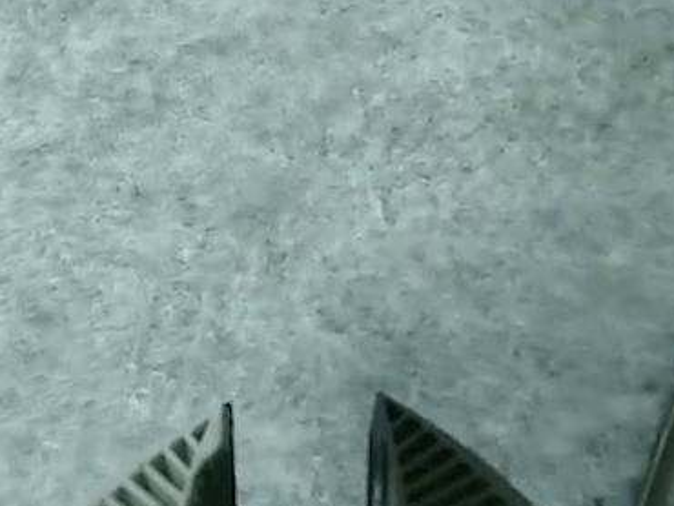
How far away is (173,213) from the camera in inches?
7.27

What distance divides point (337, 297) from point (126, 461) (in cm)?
5.8

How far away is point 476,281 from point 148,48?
0.093 metres

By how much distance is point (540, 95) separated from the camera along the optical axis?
0.614ft

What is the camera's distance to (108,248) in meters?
0.184

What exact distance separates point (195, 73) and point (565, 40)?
0.277 feet

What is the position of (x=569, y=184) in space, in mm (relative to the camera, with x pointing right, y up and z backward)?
(51, 15, -183)

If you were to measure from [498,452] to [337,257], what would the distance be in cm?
5.4

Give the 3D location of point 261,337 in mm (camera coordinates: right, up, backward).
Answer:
(-17, -19, -178)

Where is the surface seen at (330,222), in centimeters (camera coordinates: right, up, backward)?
(-0.1, 0.7, -18.3)

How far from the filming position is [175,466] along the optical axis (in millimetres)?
108

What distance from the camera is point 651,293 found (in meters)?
0.177

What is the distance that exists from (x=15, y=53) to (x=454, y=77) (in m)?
0.103

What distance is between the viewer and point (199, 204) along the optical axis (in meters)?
0.185

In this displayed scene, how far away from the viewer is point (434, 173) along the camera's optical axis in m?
0.184

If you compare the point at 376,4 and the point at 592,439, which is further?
the point at 376,4

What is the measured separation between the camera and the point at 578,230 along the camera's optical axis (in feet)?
0.592

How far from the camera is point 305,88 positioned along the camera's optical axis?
0.190 meters

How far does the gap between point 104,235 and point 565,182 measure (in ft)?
0.338
